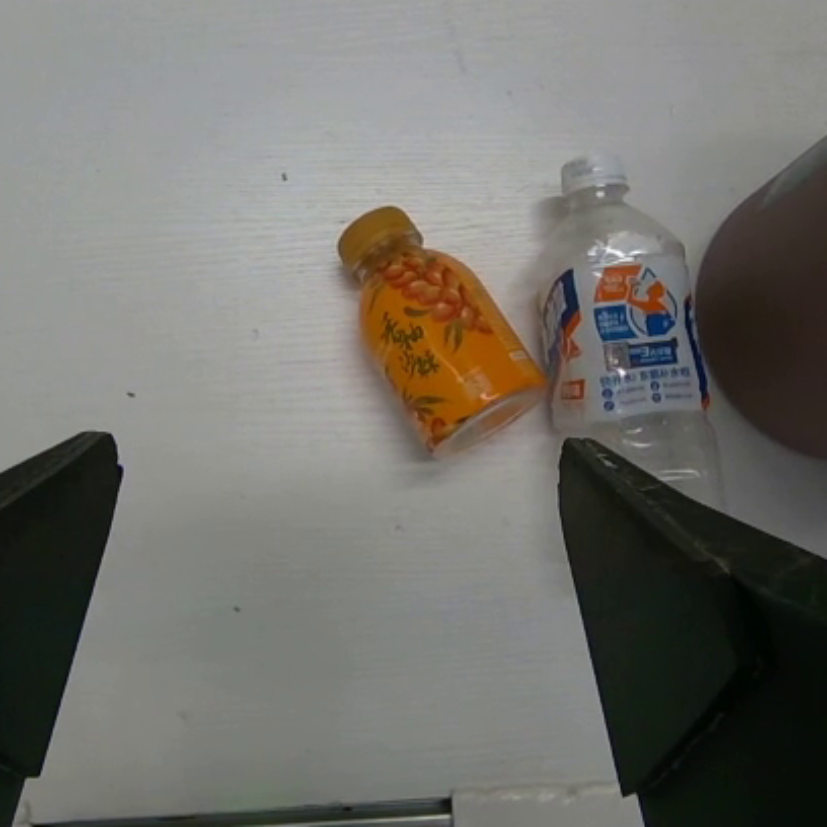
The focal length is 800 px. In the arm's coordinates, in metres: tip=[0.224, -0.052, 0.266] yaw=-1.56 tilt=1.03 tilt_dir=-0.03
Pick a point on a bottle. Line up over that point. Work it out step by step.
Bottle: at (442, 343)
Where the gripper would land: (321, 469)
Offset right in the image ≈ 0.052 m
Offset up in the image ≈ 0.053 m
Image right, in the arm's axes = (cos(yaw), sin(yaw)) = (cos(-1.56), sin(-1.56)) = (0.011, -1.000)
Image up, in the arm's axes = (-sin(yaw), cos(yaw)) = (1.000, 0.011)
Move = offset right · image right + offset up · image up = 0.052 · (0.011, -1.000) + 0.053 · (1.000, 0.011) = (0.054, -0.051) m
Target = tip + move = (0.224, -0.052) + (0.054, -0.051) = (0.278, -0.103) m
Length of the move = √(0.054² + (-0.051)²) = 0.074 m
Lined up before moving (within 0.02 m)? 0.074 ≥ 0.02, so no
